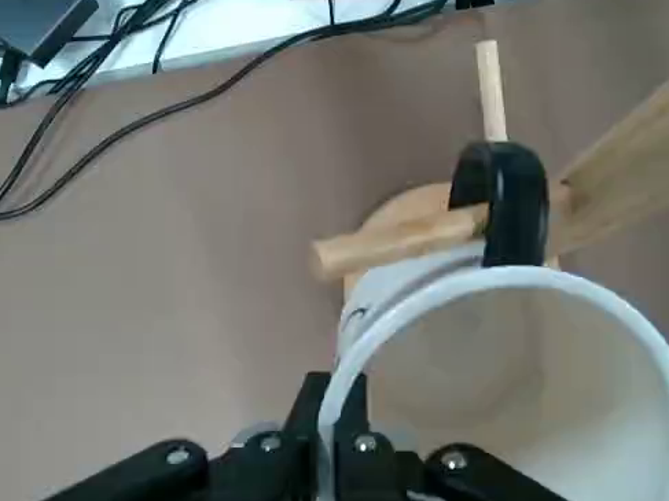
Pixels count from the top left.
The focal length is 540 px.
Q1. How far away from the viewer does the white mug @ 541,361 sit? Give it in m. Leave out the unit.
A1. 0.178

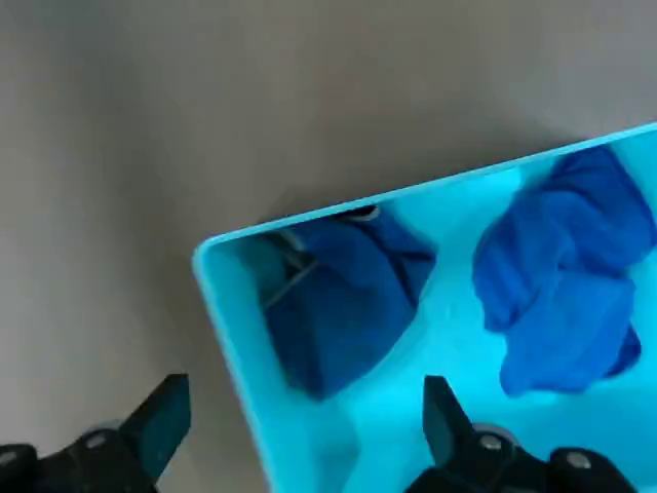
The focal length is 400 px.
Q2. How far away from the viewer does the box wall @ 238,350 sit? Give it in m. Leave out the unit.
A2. 0.235

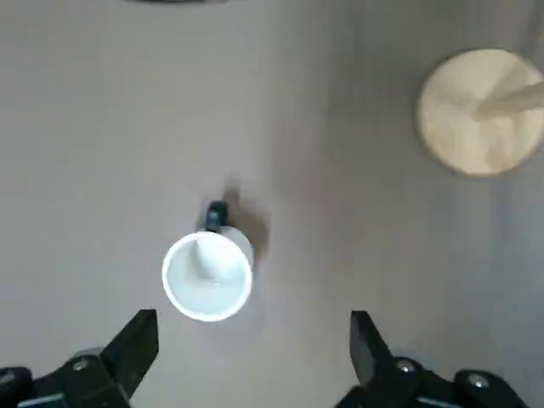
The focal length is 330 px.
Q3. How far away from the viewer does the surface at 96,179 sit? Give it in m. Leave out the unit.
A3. 0.422

